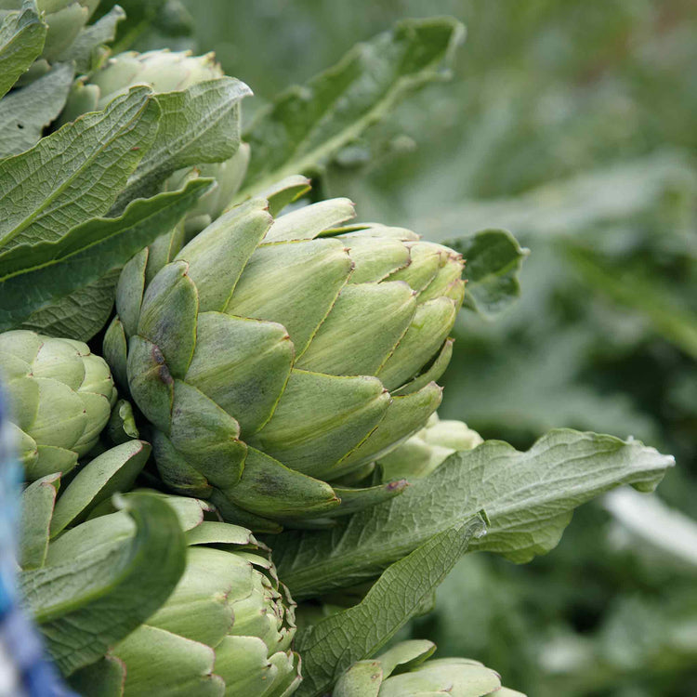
Tell me the width of the serrated leaf at [466, 493] in the real world.
A: 1.3 inches
B: 12.6 inches
C: 5.9 inches
D: 2.7 inches
Answer: A
8.6 inches: is the artichoke at [285, 357] wider than that?
A: Yes
B: No
Answer: B
When you look at this picture and think about how far things are from the camera, which would you say is nearer, the artichoke at [285, 357] or the serrated leaf at [466, 493]?
A: the artichoke
B: the serrated leaf
Answer: A
